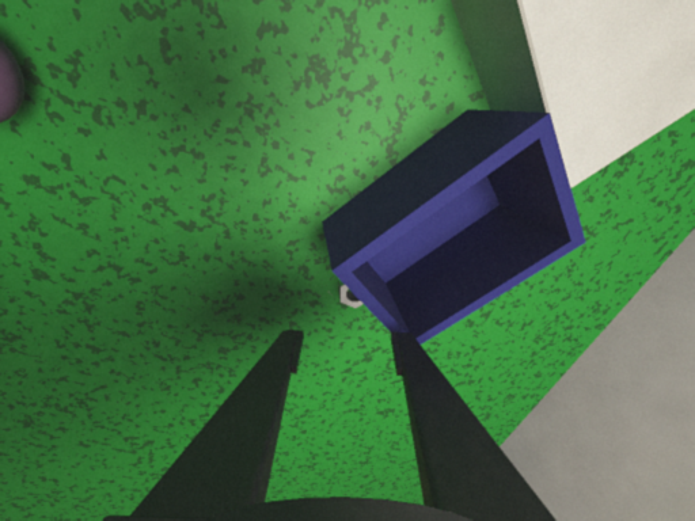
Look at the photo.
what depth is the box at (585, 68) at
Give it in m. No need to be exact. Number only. 0.10
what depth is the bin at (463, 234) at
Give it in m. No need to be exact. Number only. 0.17
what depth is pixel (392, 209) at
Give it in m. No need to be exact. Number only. 0.12
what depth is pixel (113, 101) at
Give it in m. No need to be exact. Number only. 0.12
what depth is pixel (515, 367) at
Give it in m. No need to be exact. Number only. 0.25
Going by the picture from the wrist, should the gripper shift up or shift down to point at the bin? up
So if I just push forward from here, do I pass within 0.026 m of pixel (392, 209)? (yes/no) no
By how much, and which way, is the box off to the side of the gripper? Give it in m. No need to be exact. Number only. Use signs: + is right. +0.09
